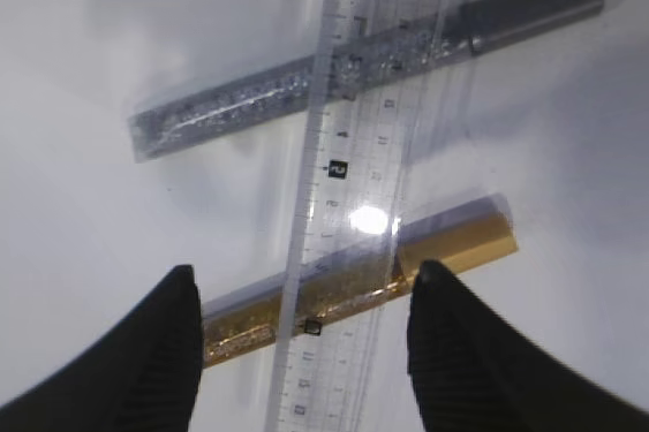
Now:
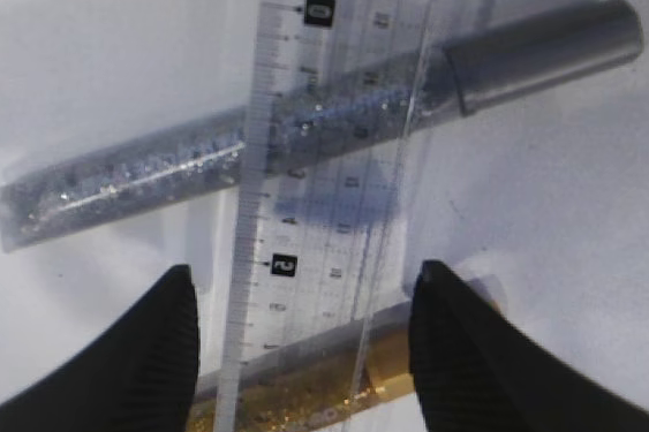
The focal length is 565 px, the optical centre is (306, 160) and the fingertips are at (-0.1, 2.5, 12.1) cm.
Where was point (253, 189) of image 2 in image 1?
[317, 109]
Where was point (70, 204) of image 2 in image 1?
[187, 122]
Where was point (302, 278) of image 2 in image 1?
[351, 180]
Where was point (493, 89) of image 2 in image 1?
[495, 34]
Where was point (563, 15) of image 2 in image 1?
out of view
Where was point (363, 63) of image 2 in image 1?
[399, 14]
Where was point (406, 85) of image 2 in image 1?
[429, 30]
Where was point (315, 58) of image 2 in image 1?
[365, 9]
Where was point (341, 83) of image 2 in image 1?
[383, 29]
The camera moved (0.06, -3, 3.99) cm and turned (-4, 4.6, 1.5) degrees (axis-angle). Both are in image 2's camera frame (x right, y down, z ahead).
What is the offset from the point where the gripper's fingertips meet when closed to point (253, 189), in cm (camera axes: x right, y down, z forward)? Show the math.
Same point in image 1: (317, 109)
Lens distortion: small
Without the rotation = (317, 109) rotated by (4, -4.6, -1.5) degrees = (270, 69)
Shift in y = 69 - 189 = -120 px
Pixels from centre = 69 - 160 = -91 px
Depth = (focal length * move down - pixels from centre * move ahead) / shift = (565 * (-3) - (-91) * 3.99) / (-120) = (-1695 - (-363.09)) / (-120) = -1331.91 / (-120) = 11.1 cm
Right of the camera = (x - centre x) * depth / focal length = (253 - 306) * 11.1 / 565 = -1.0 cm
Down from the camera = (y - centre y) * depth / focal length = (189 - 160) * 11.1 / 565 = 0.6 cm
Offset = (right, down, depth) - fingertips = (-1.0, 0.6, 11.1) - (-0.1, 2.5, 12.1) = (-0.9, -1.9, -1.0) cm
Between the fingers? no
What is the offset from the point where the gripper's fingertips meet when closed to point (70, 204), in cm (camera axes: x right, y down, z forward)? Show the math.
Same point in image 1: (187, 122)
Lens distortion: small
Without the rotation = (187, 122) rotated by (4, -4.6, -1.5) degrees = (136, 85)
Shift in y = 85 - 204 = -119 px
Pixels from centre = 85 - 160 = -75 px
Depth = (focal length * move down - pixels from centre * move ahead) / shift = (565 * (-3) - (-75) * 3.99) / (-119) = (-1695 - (-299.25)) / (-119) = -1395.75 / (-119) = 11.7 cm
Right of the camera = (x - centre x) * depth / focal length = (70 - 306) * 11.7 / 565 = -4.9 cm
Down from the camera = (y - centre y) * depth / focal length = (204 - 160) * 11.7 / 565 = 0.9 cm
Offset = (right, down, depth) - fingertips = (-4.9, 0.9, 11.7) - (-0.1, 2.5, 12.1) = (-4.8, -1.6, -0.4) cm
Between the fingers? maybe
